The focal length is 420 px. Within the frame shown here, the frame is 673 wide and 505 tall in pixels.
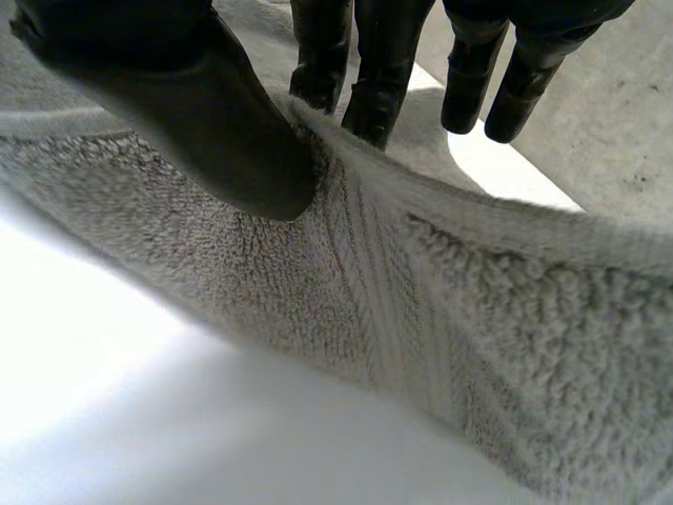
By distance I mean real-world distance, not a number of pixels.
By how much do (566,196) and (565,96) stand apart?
0.493 ft

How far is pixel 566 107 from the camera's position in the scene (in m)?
0.615

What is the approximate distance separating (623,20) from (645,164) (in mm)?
199

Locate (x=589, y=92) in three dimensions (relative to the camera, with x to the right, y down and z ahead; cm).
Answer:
(37.0, -22.6, 59.1)

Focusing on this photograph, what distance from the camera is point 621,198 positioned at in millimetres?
568

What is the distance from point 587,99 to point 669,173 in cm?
15.1

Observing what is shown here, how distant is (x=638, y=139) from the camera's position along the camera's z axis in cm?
55.0

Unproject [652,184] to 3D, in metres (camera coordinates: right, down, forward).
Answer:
(0.422, -0.085, 0.542)

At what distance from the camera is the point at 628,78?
1.823ft

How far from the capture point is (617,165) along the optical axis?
1.872ft

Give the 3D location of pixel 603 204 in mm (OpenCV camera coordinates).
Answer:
(386, -63, 586)

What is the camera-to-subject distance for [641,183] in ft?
1.807

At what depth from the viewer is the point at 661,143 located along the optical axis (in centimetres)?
53.2

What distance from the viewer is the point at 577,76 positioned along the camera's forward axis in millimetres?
602

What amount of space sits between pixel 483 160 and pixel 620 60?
0.746ft

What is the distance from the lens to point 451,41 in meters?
0.755
